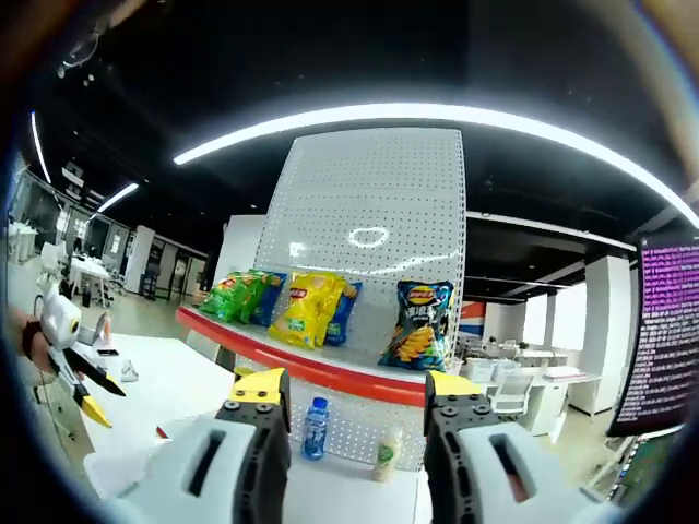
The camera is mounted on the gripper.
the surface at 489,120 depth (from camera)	102.8 cm
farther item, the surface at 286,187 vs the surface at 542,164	The surface at 542,164
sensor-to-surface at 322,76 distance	138.6 cm
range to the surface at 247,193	306.0 cm
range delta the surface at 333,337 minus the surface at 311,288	7.9 cm
